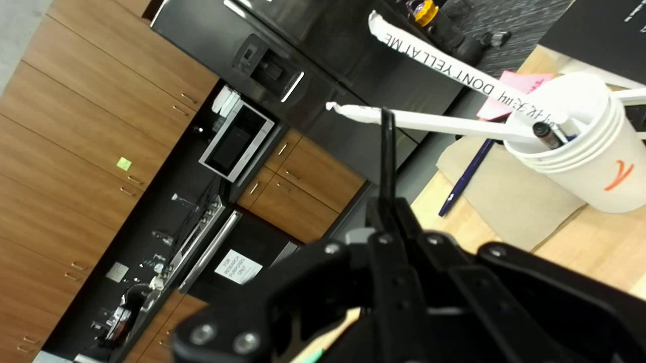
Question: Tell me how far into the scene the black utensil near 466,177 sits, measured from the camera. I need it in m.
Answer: 0.51 metres.

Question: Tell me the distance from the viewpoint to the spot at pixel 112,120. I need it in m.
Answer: 2.51 metres.

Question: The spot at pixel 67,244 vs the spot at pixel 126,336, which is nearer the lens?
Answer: The spot at pixel 67,244.

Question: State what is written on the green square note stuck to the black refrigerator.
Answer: The green note is on a wooden cabinet, not the refrigerator, and no writing is legible.

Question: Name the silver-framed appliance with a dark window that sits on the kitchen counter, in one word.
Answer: Microwave

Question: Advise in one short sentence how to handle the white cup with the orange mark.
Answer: Grip it gently around the sides and keep it upright so its contents don't spill.

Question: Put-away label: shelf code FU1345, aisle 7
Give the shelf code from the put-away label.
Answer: FU1345

